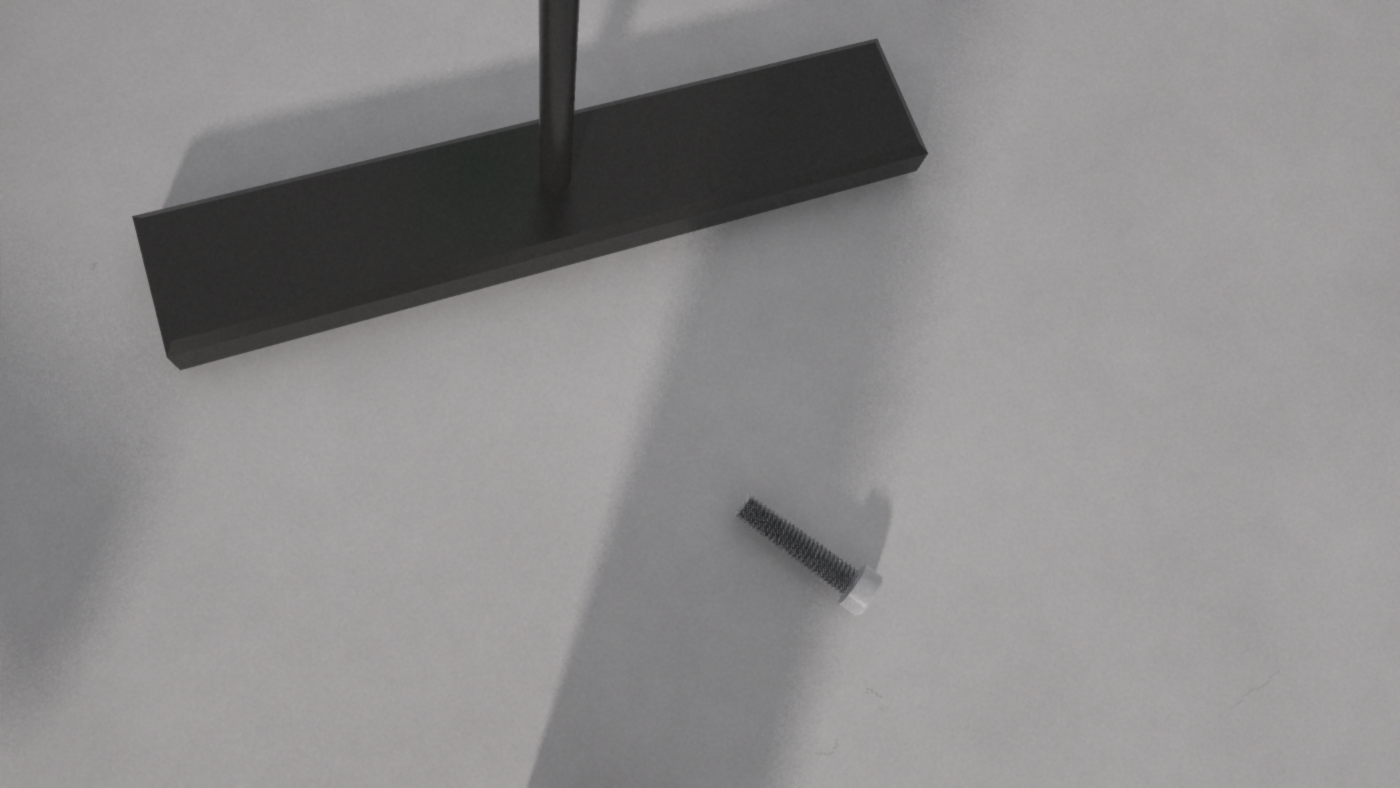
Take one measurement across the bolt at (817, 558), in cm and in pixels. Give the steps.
Actual size ≈ 3.1 cm
Opposite edges: (742, 505), (873, 599)
Size in pixels = √((873 − 742)² + (599 − 505)²) = 161 px
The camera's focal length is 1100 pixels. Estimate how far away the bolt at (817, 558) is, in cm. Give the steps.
Distance from the camera = focal length × actual size / size in pixels = 1100 × 3.1 / 161 = 21.2 cm
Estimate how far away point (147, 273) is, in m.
0.209
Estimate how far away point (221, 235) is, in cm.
21.2
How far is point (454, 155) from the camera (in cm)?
22.3
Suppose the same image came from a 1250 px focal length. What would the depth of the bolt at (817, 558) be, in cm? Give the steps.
Distance from the camera = focal length × actual size / size in pixels = 1250 × 3.1 / 161 = 24.1 cm
